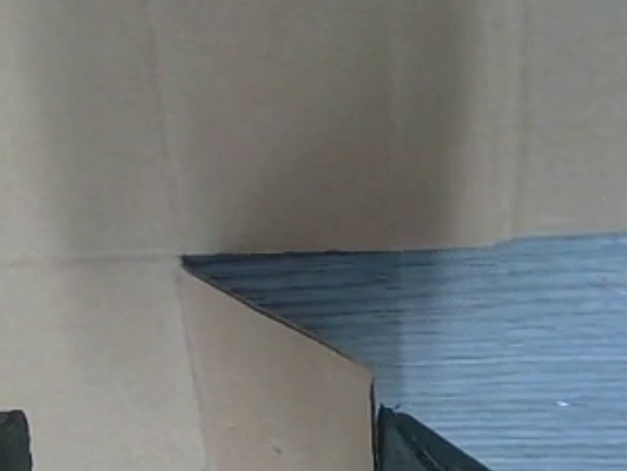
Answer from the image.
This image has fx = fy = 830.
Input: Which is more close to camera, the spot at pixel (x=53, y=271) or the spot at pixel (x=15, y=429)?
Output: the spot at pixel (x=15, y=429)
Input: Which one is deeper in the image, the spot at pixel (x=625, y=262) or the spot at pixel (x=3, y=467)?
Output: the spot at pixel (x=625, y=262)
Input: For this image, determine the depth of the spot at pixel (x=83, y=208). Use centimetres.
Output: 16.9 centimetres
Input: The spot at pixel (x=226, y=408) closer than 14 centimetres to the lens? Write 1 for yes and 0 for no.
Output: 0
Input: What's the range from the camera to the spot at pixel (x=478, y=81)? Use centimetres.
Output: 15.3 centimetres
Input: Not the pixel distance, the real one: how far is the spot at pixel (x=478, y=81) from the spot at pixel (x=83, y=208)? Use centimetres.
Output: 8.0 centimetres
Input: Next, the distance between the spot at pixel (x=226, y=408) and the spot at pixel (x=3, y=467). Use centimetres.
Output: 6.4 centimetres
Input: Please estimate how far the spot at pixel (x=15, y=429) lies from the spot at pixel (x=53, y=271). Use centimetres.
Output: 4.9 centimetres
